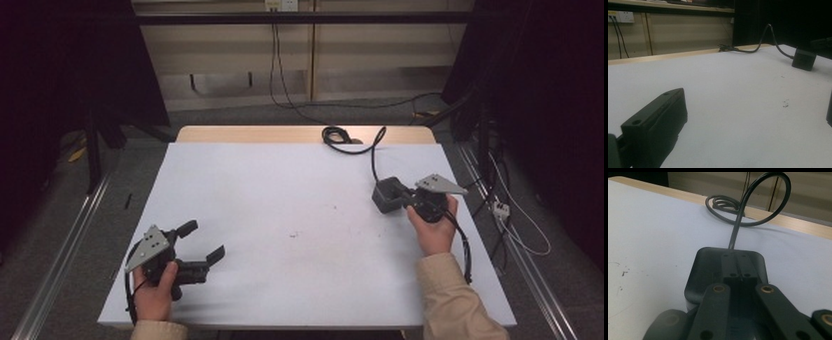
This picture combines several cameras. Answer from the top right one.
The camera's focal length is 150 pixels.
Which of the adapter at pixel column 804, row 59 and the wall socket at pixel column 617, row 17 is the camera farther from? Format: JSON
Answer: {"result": "wall socket"}
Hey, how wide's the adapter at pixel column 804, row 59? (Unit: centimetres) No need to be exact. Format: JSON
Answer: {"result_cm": 5}
